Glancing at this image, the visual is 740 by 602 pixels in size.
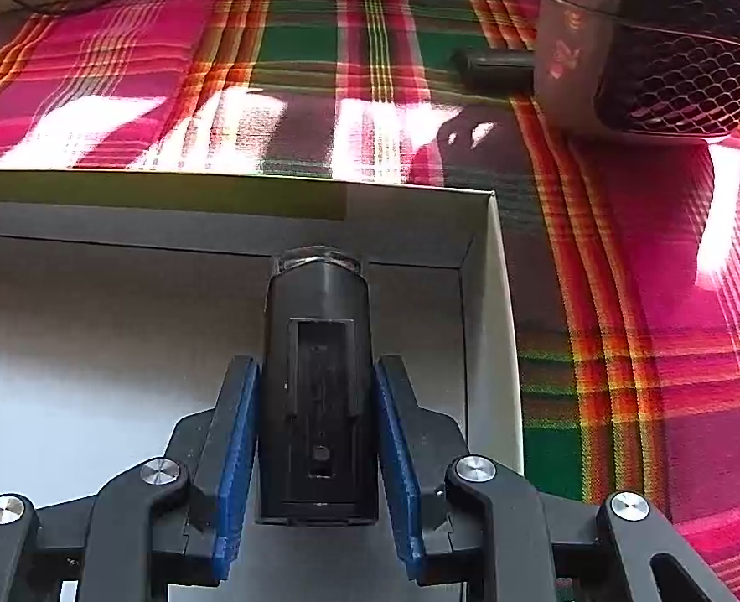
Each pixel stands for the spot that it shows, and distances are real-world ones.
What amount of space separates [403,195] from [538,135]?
0.321ft

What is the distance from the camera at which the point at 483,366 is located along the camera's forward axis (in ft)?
0.405

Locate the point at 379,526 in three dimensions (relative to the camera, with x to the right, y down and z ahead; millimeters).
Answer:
(3, 55, 118)

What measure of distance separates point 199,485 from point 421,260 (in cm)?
9.5

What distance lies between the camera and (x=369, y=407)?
113 millimetres

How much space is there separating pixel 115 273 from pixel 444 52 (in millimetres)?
175

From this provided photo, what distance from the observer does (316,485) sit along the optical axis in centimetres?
10.3

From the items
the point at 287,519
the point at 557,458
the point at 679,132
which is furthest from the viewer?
the point at 679,132

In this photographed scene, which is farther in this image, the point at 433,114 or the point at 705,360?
the point at 433,114

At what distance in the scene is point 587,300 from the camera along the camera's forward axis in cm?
15.6

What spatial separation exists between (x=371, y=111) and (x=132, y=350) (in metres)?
0.125

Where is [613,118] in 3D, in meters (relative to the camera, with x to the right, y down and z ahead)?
(0.093, -0.065, 0.170)

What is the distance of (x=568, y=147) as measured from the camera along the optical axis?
0.192 meters

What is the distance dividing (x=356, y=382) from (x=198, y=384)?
47 millimetres

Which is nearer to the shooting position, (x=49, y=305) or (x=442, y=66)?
(x=49, y=305)

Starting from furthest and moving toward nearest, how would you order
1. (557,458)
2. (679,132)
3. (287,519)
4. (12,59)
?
(12,59) → (679,132) → (557,458) → (287,519)

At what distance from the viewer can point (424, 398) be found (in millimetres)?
135

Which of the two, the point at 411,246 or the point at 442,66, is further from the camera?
the point at 442,66

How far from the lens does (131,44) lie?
0.700 feet

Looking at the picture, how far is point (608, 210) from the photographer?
0.177 metres

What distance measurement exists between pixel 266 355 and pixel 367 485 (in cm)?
3.7

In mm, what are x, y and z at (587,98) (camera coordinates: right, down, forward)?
(81, -70, 166)

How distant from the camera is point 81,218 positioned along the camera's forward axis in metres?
0.138
